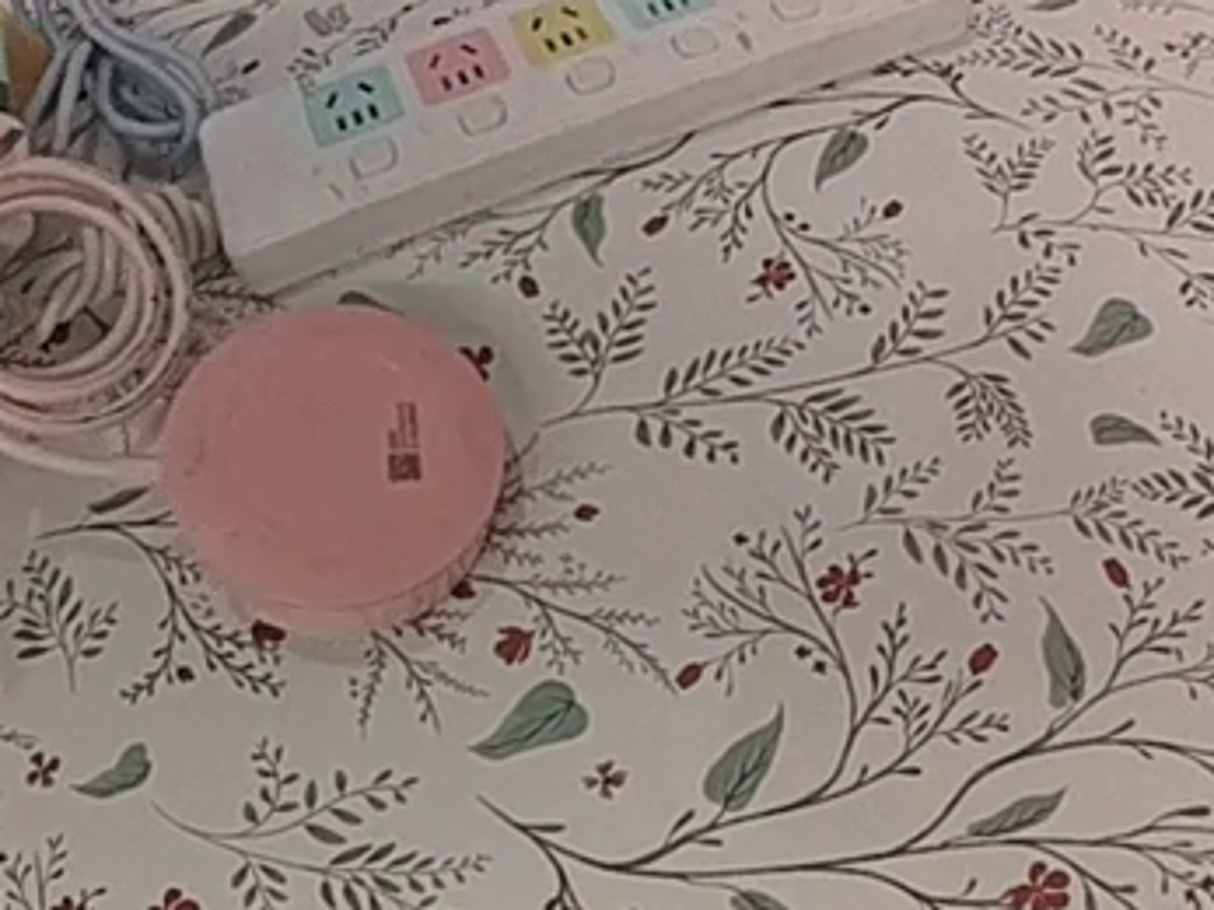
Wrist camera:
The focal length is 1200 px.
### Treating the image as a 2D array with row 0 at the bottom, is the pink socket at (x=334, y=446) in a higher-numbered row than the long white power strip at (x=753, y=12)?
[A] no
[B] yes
[A] no

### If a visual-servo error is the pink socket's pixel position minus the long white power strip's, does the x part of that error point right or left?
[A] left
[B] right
[A] left

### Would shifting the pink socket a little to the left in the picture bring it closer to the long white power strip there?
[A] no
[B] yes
[A] no

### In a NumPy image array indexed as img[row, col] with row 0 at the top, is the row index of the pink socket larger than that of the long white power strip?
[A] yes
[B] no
[A] yes

